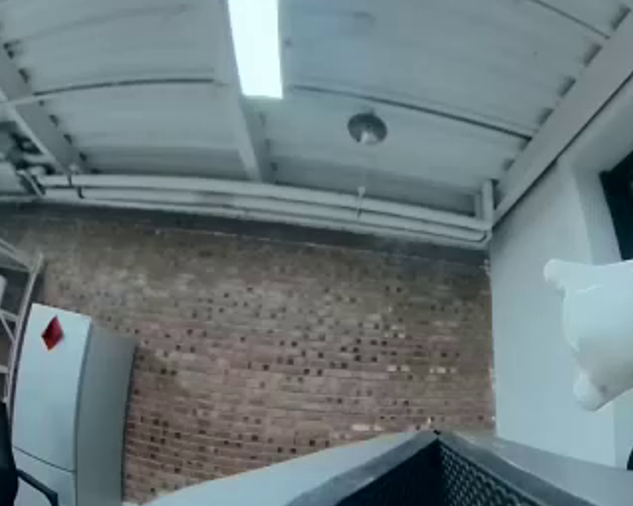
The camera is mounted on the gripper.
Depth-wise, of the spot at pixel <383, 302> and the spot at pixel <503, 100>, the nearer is the spot at pixel <503, 100>.
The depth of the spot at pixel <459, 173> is 2.00 metres.
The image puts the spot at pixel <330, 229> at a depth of 2.36 metres.
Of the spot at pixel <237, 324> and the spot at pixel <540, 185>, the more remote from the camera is the spot at pixel <237, 324>.
